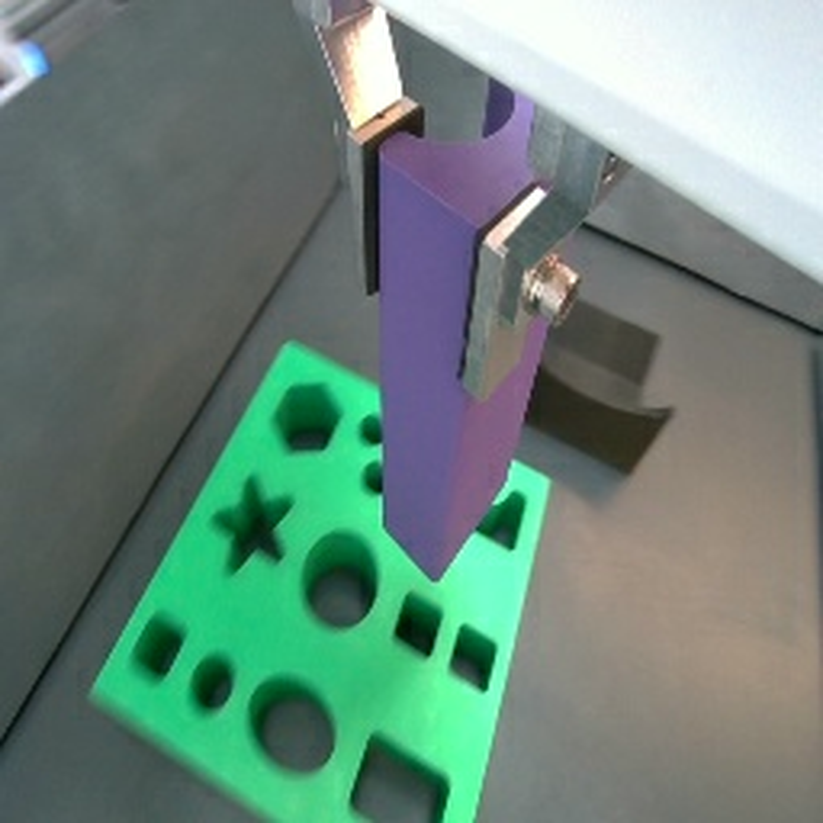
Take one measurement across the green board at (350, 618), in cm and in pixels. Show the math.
True size ≈ 22.8 cm
Opposite edges: (182, 528), (499, 698)
Size in pixels = sqrt((499 - 182)^2 + (698 - 528)^2) = 360 px
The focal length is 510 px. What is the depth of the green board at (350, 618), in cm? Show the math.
Depth = focal length * true size / size in pixels = 510 * 22.8 / 360 = 32.3 cm
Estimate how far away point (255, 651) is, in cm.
31.6
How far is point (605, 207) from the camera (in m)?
0.58
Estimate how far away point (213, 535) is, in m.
0.35
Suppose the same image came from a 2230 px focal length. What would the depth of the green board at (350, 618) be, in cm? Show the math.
Depth = focal length * true size / size in pixels = 2230 * 22.8 / 360 = 141.2 cm
